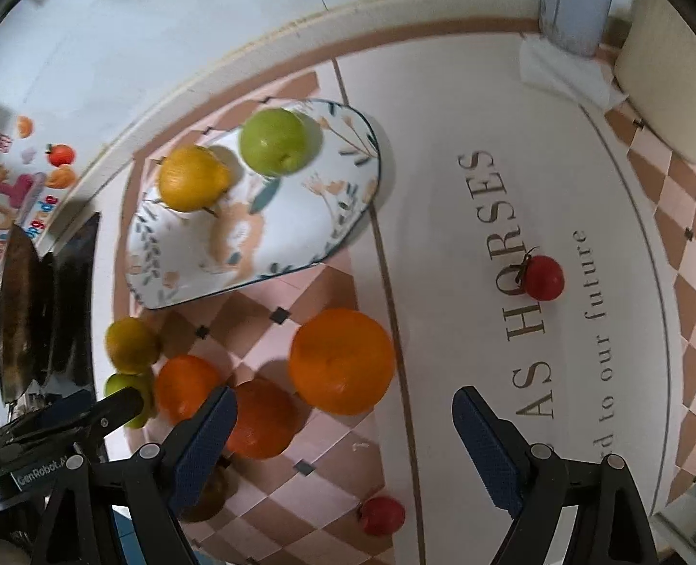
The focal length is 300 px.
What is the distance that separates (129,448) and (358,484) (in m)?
0.302

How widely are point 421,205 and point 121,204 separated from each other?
41.6 cm

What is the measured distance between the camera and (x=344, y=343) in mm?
158

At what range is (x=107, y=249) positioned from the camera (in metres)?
0.333

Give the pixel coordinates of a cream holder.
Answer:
(673, 72)

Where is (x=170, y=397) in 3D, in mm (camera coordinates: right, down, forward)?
(-137, 86, 187)

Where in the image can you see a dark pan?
(20,312)

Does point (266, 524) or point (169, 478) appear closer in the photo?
point (169, 478)

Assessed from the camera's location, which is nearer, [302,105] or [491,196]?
[491,196]

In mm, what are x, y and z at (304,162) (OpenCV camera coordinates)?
(-35, -99, 229)

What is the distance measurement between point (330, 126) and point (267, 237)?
0.107 metres

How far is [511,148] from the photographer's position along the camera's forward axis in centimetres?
19.6

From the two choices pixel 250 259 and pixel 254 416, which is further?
pixel 250 259

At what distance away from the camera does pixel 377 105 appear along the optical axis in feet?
0.781

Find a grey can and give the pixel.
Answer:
(575, 14)

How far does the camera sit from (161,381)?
0.195m

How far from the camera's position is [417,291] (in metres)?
0.198

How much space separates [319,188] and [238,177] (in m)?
0.089

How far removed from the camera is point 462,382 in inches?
7.00

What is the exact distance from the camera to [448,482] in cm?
16.5
